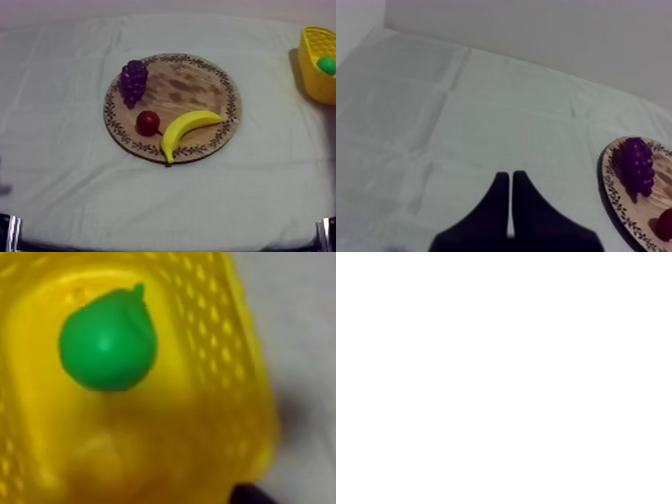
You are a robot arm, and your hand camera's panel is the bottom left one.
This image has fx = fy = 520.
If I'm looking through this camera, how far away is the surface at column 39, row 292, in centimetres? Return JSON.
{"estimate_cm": 37.1}
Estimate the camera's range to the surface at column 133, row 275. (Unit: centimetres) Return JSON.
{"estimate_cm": 37.3}
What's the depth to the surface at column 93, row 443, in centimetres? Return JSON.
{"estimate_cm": 35.0}
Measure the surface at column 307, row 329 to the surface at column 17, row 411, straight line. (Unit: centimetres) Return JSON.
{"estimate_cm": 21.6}
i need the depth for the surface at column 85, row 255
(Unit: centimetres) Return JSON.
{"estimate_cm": 36.1}
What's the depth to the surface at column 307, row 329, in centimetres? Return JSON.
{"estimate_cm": 37.0}
